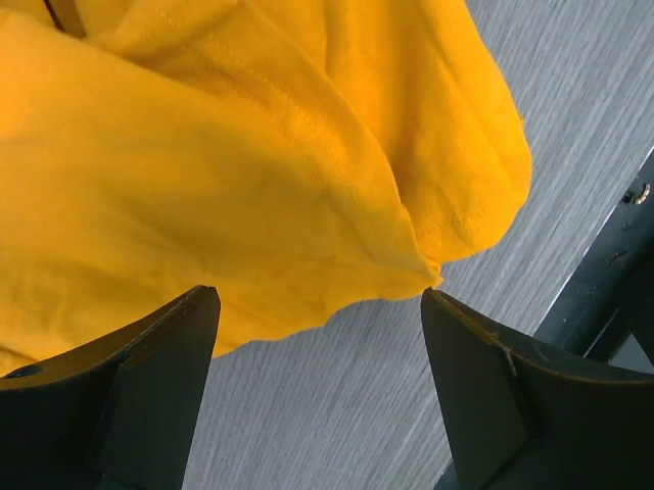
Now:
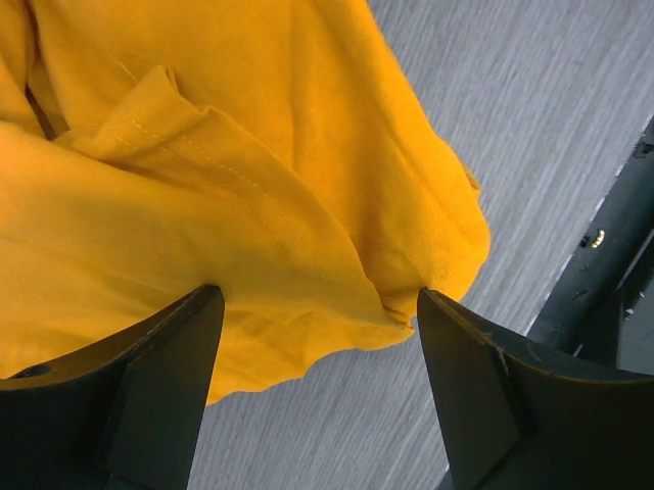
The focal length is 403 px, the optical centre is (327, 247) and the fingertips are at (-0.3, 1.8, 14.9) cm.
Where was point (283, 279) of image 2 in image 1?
[310, 213]
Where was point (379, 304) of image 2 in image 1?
[411, 243]
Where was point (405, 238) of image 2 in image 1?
[441, 167]
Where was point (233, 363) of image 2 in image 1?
[251, 309]
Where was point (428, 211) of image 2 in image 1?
[469, 135]
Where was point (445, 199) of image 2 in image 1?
[488, 122]
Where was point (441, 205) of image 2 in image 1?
[484, 128]
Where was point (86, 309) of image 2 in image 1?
[101, 237]
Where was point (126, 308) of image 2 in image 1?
[142, 238]
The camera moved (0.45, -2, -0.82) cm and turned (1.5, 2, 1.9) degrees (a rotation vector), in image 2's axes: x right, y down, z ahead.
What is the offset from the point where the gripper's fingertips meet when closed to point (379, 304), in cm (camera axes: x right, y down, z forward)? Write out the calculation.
Same point in image 1: (411, 243)
Lens distortion: small
With the camera's turn undone = (411, 243) rotated by (-1.5, -2, -1.9) degrees = (396, 251)
Parallax in y = 251 - 304 = -53 px
Pixels from centre = 251 - 247 = 4 px
Depth = (focal length × move down - pixels from centre × move ahead) / parallax = (403 × (-2) - 4 × (-0.82)) / (-53) = (-806 - (-3.28)) / (-53) = -802.72 / (-53) = 15.1 cm
Right of the camera = (x - centre x) × depth / focal length = (379 - 327) × 15.1 / 403 = 1.9 cm
Down from the camera = (y - centre y) × depth / focal length = (304 - 247) × 15.1 / 403 = 2.1 cm
From the fingertips = (right, down, depth) - fingertips = (1.9, 2.1, 15.1) - (-0.3, 1.8, 14.9) = (2.2, 0.3, 0.2) cm
Between the fingers? maybe
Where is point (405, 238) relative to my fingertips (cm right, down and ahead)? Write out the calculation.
Same point in image 1: (441, 167)
Lens distortion: small
With the camera's turn undone = (441, 167) rotated by (-1.5, -2, -1.9) degrees = (423, 175)
Parallax in y = 175 - 238 = -63 px
Pixels from centre = 175 - 247 = -72 px
Depth = (focal length × move down - pixels from centre × move ahead) / parallax = (403 × (-2) - (-72) × (-0.82)) / (-63) = (-806 - 59.04) / (-63) = -865.04 / (-63) = 13.7 cm
Right of the camera = (x - centre x) × depth / focal length = (405 - 327) × 13.7 / 403 = 2.7 cm
Down from the camera = (y - centre y) × depth / focal length = (238 - 247) × 13.7 / 403 = -0.3 cm
From the fingertips = (right, down, depth) - fingertips = (2.7, -0.3, 13.7) - (-0.3, 1.8, 14.9) = (3.0, -2.1, -1.2) cm
Between the fingers? no
